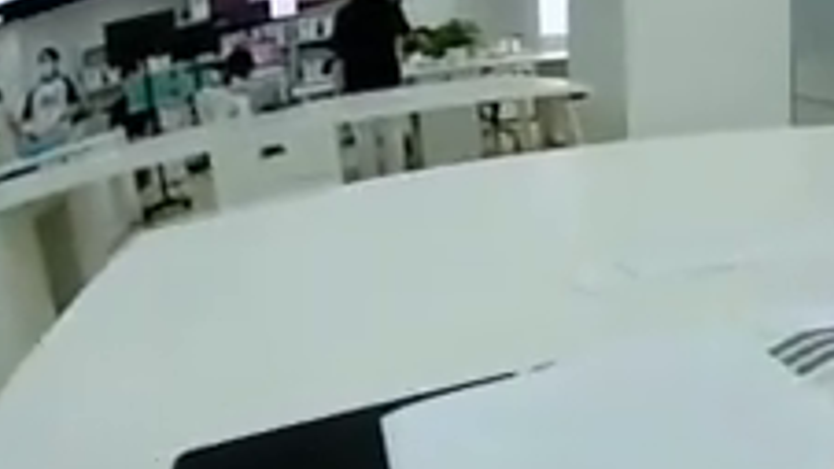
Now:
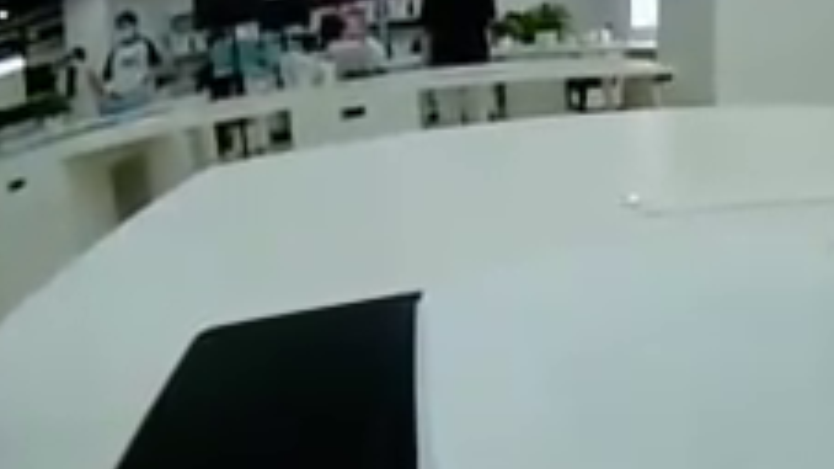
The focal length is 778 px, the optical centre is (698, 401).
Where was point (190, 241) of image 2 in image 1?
[138, 332]
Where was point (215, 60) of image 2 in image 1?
[129, 94]
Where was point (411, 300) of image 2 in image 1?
[380, 414]
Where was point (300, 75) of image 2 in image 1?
[216, 110]
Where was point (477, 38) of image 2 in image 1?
[389, 61]
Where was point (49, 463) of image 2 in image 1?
out of view
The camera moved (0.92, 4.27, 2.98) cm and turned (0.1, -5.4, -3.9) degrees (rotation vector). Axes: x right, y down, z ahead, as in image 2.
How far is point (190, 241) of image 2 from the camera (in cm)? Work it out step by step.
Same point in image 1: (138, 332)
Lens distortion: too large to triangulate
Depth ≈ 47.7 cm
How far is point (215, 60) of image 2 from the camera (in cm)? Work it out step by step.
Same point in image 1: (129, 94)
Lens distortion: too large to triangulate
Depth ≈ 427.3 cm
